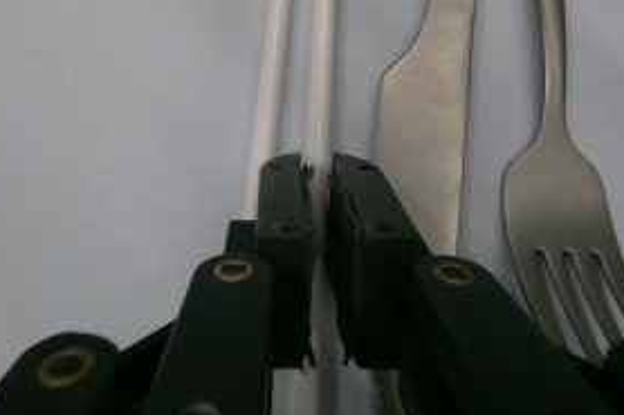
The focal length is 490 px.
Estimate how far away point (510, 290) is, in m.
0.105
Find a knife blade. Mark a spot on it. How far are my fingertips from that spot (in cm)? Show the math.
Where the fingertips would meet: pixel (305, 185), depth ~ 11.2 cm
Knife blade: pixel (423, 84), depth ~ 11.8 cm
Forward = object depth - fingertip depth = 11.8 - 11.2 = 0.6 cm
Right of the fingertips ~ 2.9 cm
Down from the fingertips ~ -2.4 cm
Distance = sqrt(forward**2 + right**2 + down**2) = sqrt(0.6**2 + 2.9**2 + (-2.4)**2) = 3.8 cm
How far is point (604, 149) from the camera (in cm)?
11.1
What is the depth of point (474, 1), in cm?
12.2
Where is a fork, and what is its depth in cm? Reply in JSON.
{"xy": [566, 250], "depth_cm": 10.5}
